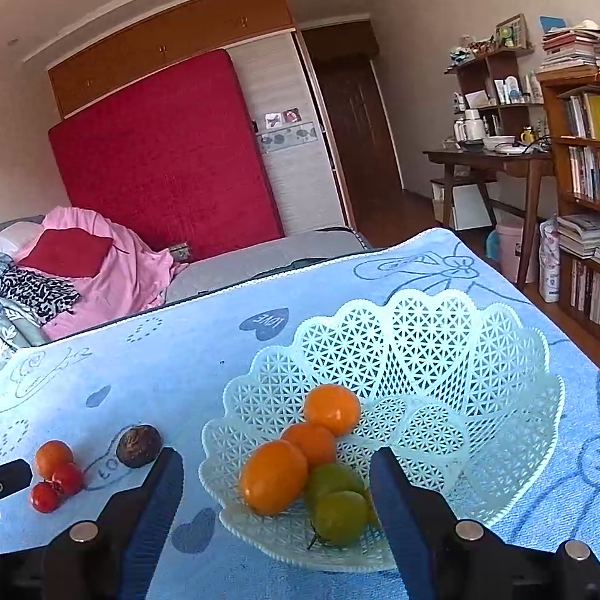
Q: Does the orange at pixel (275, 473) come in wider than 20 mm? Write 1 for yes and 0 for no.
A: 1
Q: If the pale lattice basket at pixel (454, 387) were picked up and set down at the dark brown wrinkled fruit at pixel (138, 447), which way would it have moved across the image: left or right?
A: left
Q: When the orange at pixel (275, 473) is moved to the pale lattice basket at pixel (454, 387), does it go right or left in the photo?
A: right
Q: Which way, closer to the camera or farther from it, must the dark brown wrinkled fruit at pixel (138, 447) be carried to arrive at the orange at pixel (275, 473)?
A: closer
